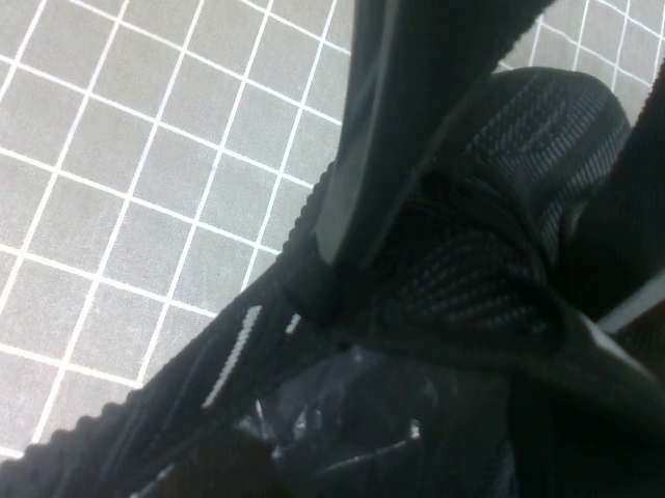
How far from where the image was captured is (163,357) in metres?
0.35

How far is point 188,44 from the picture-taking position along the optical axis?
377 millimetres

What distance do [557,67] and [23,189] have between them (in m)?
0.39

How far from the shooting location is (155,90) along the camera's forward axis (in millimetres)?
365

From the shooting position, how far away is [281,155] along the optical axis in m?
0.39

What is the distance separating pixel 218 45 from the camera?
1.261ft

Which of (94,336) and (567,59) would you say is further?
(567,59)

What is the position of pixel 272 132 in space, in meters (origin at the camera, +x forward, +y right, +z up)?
(0.390, -0.032, 0.078)

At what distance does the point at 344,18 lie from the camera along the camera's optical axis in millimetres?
420

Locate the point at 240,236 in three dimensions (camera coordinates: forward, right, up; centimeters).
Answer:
(37.3, -5.0, 1.2)

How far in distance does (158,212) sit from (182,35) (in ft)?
0.36

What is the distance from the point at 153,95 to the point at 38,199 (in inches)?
3.44

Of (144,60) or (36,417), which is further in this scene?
(144,60)

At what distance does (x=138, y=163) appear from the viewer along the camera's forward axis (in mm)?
356

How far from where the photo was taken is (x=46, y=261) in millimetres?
331

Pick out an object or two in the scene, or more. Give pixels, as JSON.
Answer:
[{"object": "shoe", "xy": [488, 260]}]

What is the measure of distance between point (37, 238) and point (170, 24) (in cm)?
14.8

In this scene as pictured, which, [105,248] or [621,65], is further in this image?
[621,65]
